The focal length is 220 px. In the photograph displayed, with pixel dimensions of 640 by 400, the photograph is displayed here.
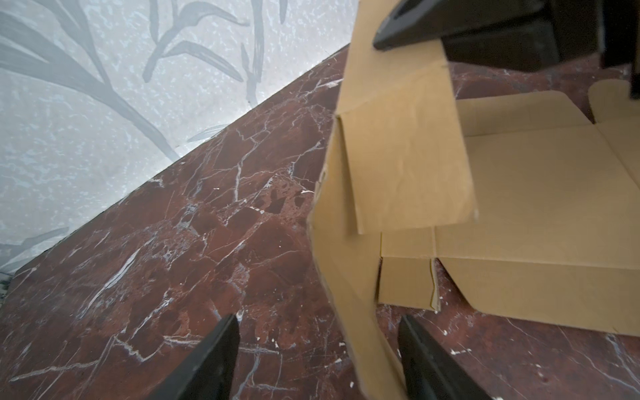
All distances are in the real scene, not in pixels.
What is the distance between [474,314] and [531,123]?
0.213 m

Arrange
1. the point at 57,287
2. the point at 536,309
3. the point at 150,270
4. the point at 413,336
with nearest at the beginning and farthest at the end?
1. the point at 413,336
2. the point at 536,309
3. the point at 150,270
4. the point at 57,287

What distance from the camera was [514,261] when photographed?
18.2 centimetres

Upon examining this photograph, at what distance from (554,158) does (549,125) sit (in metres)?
0.046

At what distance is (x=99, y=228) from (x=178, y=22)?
371mm

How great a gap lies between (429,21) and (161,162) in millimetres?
546

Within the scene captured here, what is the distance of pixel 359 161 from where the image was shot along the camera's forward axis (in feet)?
0.333

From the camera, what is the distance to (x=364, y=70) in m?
0.120

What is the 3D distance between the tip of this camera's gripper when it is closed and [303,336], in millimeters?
125

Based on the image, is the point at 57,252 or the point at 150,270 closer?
the point at 150,270

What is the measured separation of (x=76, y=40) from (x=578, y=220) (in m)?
0.645

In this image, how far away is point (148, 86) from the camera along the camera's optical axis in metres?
0.408

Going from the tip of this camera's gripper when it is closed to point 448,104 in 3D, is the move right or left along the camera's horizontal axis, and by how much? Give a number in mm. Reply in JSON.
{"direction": "right", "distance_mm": 49}

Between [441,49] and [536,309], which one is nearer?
[441,49]

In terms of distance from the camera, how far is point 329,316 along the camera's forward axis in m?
0.204

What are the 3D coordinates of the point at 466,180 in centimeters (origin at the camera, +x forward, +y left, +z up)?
(7.9, -5.2, 0.6)

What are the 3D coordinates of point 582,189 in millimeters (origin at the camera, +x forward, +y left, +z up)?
(196, -230, 8)

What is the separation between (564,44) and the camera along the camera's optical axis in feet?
0.233

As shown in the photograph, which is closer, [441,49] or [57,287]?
[441,49]

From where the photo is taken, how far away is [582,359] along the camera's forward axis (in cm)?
14.3

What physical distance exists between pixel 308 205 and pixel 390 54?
0.193 metres

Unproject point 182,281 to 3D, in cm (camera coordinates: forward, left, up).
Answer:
(28.0, 17.0, -9.6)

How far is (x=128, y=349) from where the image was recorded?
25.0 centimetres

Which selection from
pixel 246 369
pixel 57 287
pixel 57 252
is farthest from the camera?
pixel 57 252

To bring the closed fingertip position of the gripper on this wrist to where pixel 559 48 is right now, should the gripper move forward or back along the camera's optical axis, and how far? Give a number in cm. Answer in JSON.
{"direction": "back", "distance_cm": 2.1}

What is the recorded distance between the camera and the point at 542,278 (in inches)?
6.70

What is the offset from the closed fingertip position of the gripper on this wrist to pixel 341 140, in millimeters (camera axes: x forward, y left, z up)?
(12, -11, 77)
